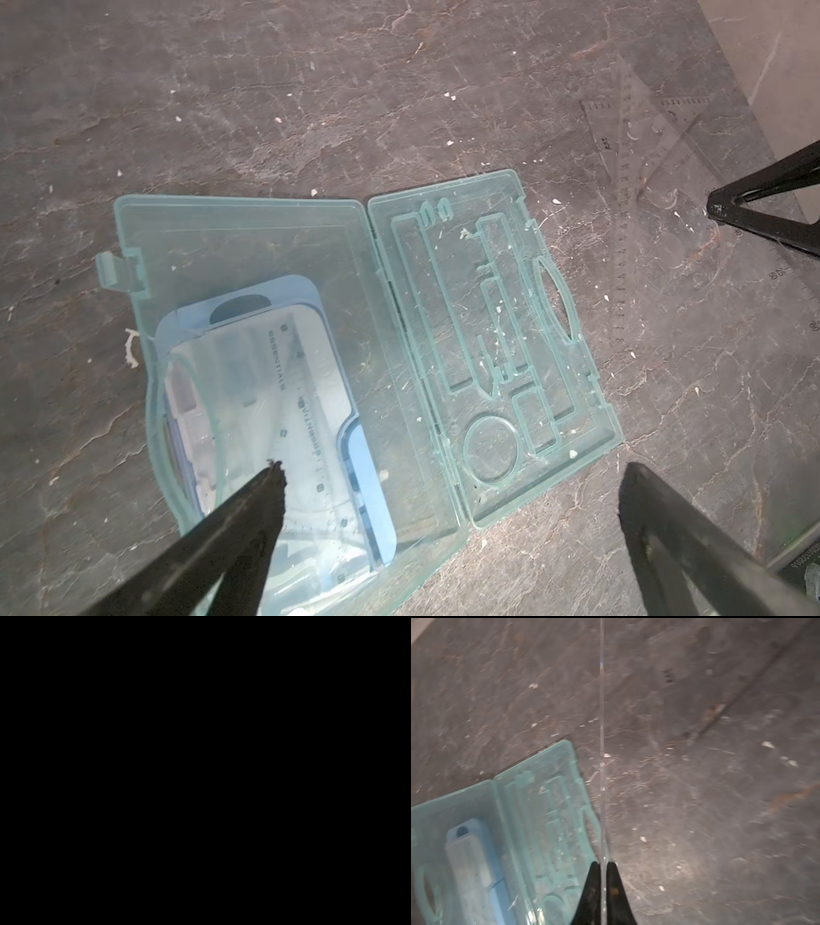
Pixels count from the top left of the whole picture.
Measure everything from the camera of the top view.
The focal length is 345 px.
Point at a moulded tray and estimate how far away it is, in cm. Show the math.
Pixel: (494, 321)
Endpoints: (416, 367), (576, 308)
Size in the image = √((576 − 416)² + (367 − 308)²) = 171 px
Actual size ≈ 15.7 cm
Depth = focal length × actual size / size in the image = 345 × 15.7 / 171 = 31.7 cm
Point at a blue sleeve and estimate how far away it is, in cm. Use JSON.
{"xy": [366, 479], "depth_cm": 23.2}
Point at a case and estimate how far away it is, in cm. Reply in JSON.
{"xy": [240, 239], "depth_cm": 26.4}
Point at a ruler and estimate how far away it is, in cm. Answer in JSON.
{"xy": [649, 159], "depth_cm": 41.3}
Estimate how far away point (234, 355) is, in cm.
22.5
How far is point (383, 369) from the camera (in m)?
0.270
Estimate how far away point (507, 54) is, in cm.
39.2
